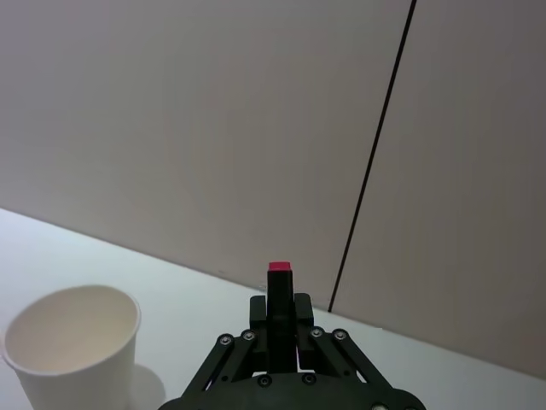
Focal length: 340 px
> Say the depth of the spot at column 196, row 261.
0.49 meters
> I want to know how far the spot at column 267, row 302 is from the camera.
0.16 meters
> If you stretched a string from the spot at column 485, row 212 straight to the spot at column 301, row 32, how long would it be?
0.26 meters
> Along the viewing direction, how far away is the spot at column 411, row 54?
0.31 meters
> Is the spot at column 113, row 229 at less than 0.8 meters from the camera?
yes
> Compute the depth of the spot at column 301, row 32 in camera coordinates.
0.33 meters
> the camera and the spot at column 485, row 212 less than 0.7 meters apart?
yes
